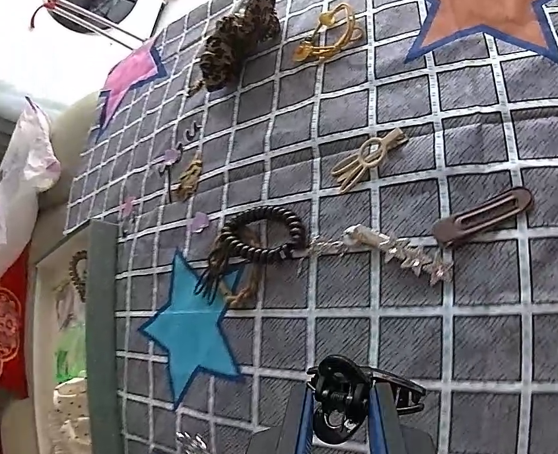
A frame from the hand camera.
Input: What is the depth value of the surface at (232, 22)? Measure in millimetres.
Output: roughly 321 millimetres
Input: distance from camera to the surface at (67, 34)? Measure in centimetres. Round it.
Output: roughly 129 centimetres
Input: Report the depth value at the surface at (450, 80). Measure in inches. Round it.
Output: roughly 9 inches
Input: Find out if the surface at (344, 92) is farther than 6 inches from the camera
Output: yes
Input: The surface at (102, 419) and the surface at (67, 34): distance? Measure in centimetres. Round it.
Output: roughly 148 centimetres
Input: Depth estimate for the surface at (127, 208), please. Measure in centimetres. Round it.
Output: roughly 43 centimetres
